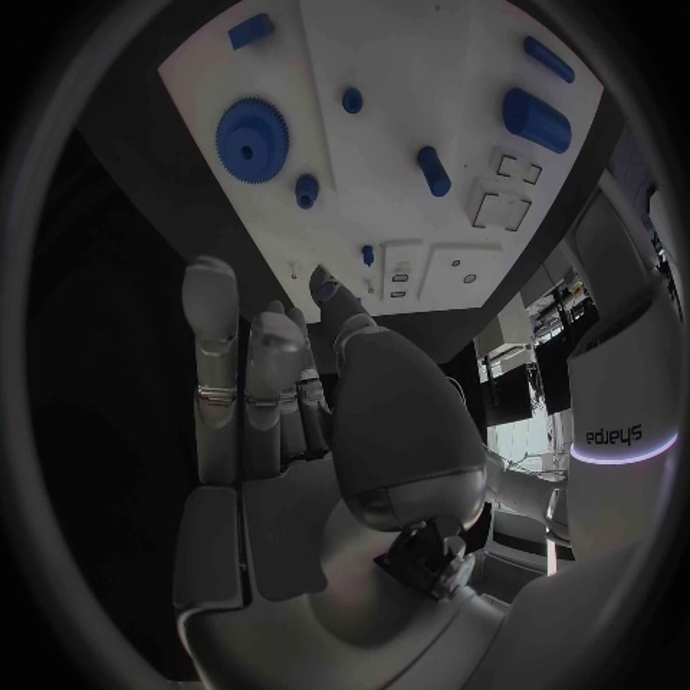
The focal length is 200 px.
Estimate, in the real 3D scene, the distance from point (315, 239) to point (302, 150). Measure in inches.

around 3.7 inches

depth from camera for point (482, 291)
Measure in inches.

around 11.5 inches

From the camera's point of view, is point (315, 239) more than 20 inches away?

nope

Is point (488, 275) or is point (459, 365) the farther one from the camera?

point (459, 365)

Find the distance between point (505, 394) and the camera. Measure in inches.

around 50.9 inches

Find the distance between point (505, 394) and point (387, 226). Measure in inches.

around 71.3 inches

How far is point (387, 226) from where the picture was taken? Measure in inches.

around 8.0 inches

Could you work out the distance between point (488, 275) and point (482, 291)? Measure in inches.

around 1.8 inches

